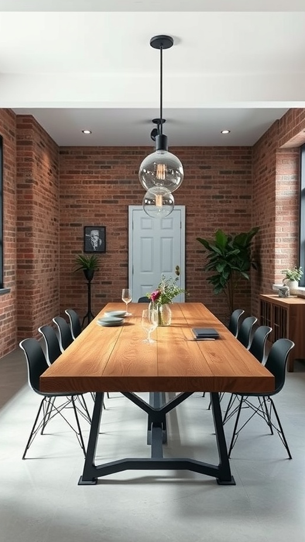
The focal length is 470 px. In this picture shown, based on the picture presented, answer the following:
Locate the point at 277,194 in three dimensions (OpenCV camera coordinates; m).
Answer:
(1.78, -1.09, 6.70)

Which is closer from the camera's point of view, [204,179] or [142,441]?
[142,441]

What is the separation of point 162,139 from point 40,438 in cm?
244

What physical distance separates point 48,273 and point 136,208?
6.34 ft

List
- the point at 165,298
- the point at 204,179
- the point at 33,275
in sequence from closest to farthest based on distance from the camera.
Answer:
1. the point at 165,298
2. the point at 33,275
3. the point at 204,179

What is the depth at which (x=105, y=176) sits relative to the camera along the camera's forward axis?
8310 millimetres

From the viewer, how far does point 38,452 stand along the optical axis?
3045 mm

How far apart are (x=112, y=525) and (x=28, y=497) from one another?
544 mm

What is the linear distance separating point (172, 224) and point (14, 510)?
6400 mm

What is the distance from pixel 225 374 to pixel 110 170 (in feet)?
21.9

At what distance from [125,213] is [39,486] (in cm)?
616

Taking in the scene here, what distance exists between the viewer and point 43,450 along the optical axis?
307 cm

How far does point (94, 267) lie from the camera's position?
8252mm

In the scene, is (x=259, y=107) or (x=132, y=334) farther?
(x=259, y=107)

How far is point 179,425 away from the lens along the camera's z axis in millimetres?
3539

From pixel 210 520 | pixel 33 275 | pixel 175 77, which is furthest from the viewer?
pixel 33 275

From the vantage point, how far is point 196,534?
84.1 inches

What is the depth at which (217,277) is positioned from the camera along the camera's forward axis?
7.86 meters

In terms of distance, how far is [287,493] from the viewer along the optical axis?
253 cm

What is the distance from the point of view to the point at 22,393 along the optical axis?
4.34 m

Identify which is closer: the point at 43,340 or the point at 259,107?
the point at 259,107

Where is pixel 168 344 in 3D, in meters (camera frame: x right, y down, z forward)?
(0.10, 0.44, 2.83)

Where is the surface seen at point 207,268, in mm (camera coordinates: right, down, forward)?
(932, -44, 7949)
